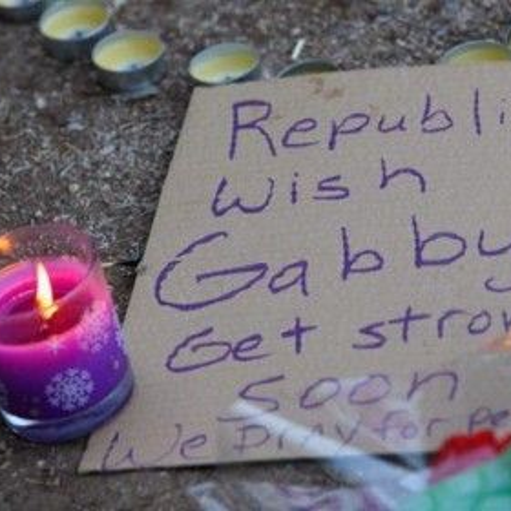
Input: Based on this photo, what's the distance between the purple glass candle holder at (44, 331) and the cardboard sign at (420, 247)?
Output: Somewhere around 191 millimeters.
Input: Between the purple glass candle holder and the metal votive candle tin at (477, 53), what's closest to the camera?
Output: The purple glass candle holder is closest.
